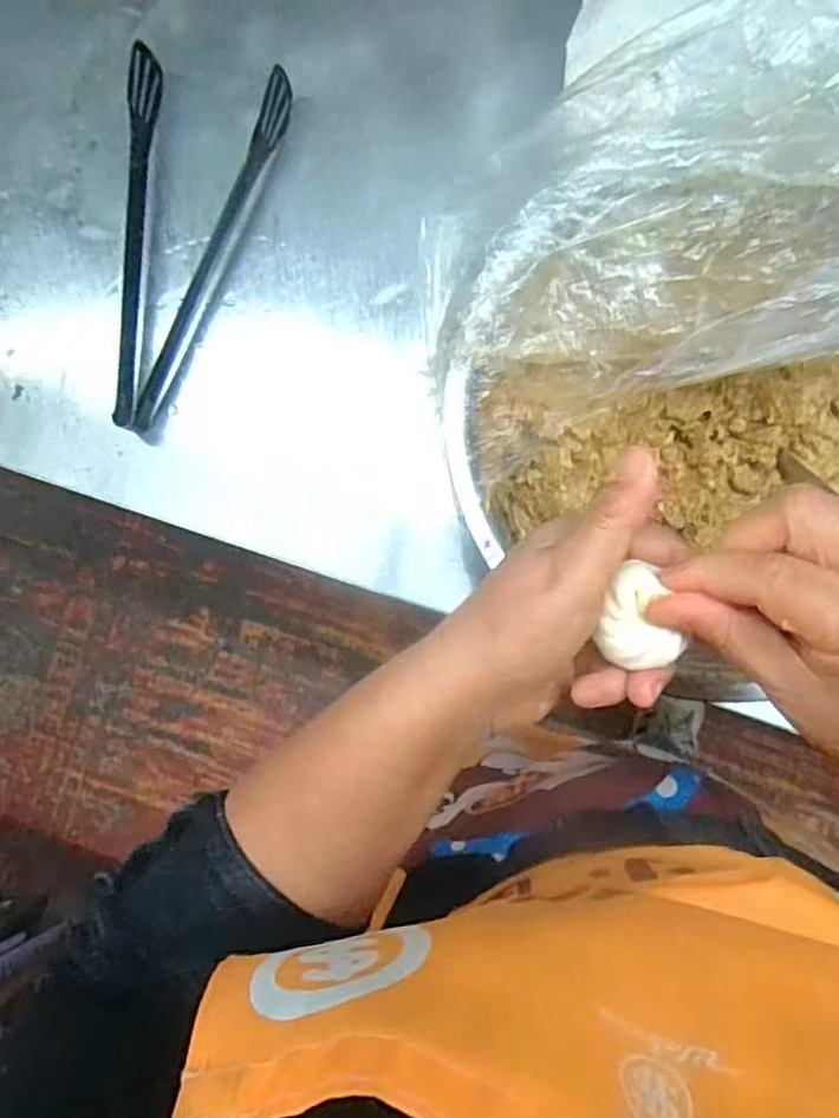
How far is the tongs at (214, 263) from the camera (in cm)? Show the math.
Endpoints: (150, 49), (133, 431)
Real size ≈ 28.3 cm
Apparent size = √((150 - 133)² + (431 - 49)²) = 382 px
Focal length ≈ 710 px
Depth = focal length × real size / apparent size = 710 × 28.3 / 382 = 52.6 cm
